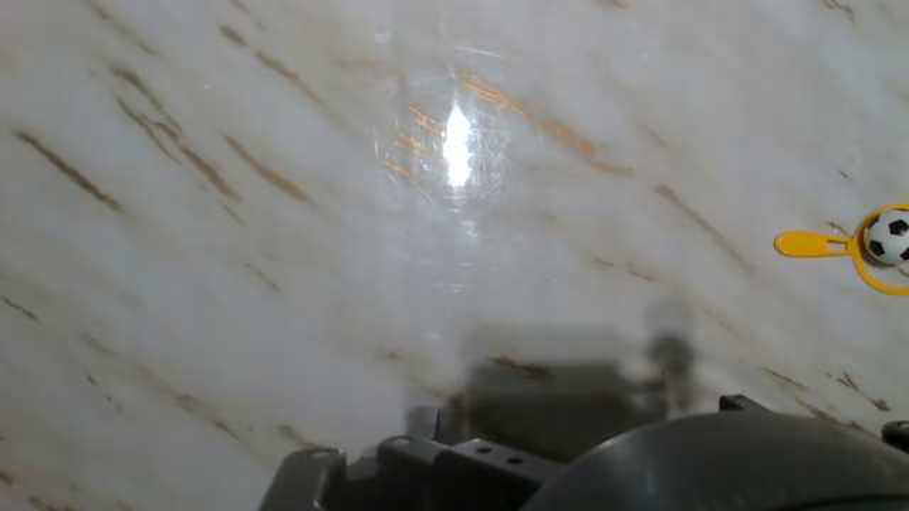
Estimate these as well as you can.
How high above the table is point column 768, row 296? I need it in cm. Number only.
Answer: 0.0
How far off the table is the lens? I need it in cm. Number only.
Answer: 42.4
